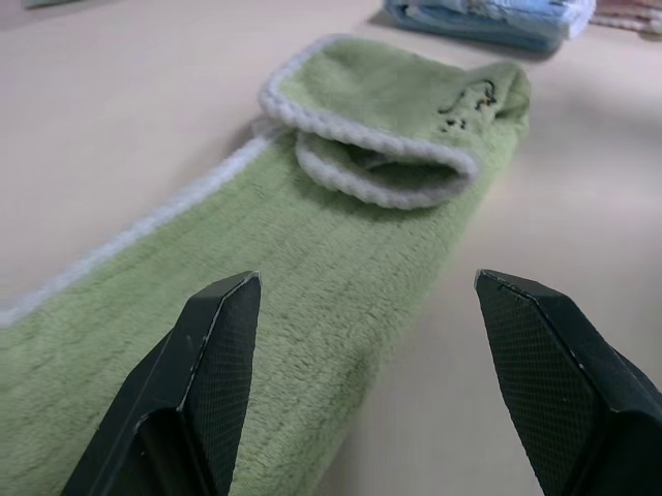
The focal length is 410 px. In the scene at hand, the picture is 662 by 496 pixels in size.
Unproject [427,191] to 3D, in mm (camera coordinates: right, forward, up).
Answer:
(44, 187, 27)

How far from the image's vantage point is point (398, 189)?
0.617 feet

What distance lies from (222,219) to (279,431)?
10.0 centimetres

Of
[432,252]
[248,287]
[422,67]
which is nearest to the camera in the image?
[248,287]

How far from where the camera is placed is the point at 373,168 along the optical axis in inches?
7.79

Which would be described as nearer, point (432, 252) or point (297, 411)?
point (297, 411)

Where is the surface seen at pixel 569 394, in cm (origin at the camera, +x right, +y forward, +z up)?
(3.8, 6.4, -2.3)

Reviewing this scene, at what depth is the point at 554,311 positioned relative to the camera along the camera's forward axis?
0.073 meters

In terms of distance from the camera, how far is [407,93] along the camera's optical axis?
0.221m

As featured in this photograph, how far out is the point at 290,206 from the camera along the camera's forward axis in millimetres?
193

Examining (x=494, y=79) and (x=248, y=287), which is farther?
(x=494, y=79)

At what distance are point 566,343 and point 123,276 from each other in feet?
0.497

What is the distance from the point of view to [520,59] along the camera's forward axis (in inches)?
13.47

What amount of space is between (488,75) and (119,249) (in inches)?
8.28

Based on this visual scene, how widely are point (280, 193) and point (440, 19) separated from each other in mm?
290

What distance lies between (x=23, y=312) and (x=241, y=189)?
102 millimetres

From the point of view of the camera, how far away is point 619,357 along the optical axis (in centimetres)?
6.4

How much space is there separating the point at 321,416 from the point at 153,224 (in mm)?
114

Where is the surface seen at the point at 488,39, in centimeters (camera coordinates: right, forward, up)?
(14.4, 36.9, 19.3)

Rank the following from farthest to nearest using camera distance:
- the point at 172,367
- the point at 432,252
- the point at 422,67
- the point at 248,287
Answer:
the point at 422,67 → the point at 432,252 → the point at 248,287 → the point at 172,367

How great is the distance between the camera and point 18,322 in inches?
5.61

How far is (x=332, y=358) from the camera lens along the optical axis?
5.45 inches

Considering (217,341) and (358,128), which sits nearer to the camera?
(217,341)
